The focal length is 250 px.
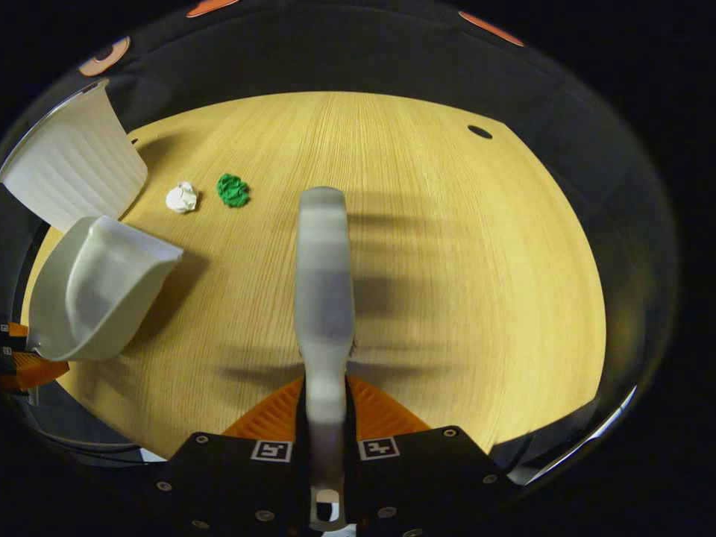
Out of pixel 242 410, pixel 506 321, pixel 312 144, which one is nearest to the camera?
pixel 242 410

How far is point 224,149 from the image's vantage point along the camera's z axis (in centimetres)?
26.9

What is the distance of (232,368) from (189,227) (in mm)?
172

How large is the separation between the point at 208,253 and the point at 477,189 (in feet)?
1.05

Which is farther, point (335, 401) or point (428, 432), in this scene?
point (335, 401)

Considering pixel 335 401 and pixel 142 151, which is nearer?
pixel 335 401

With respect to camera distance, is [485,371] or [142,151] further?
[142,151]

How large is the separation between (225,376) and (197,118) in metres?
0.55

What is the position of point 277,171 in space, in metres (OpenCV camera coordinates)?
(-0.090, -0.132, 0.249)

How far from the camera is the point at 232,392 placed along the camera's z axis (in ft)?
0.48

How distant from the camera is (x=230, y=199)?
8.37 inches

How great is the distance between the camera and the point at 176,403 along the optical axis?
0.13 m

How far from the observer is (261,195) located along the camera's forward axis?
231 mm

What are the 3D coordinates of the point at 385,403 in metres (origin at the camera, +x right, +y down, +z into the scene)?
(0.017, 0.076, 0.102)

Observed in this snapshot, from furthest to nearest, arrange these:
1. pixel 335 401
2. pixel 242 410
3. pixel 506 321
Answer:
1. pixel 506 321
2. pixel 242 410
3. pixel 335 401

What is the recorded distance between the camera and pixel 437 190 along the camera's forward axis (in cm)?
25.4

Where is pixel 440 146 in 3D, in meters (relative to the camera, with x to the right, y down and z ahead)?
(0.132, -0.204, 0.301)

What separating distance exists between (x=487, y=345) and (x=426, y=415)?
8.5 cm

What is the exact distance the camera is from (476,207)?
250mm

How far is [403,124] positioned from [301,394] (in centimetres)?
41.8

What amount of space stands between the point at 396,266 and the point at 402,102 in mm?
422

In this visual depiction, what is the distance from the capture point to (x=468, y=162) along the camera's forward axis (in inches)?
11.46

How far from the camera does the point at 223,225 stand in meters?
0.21
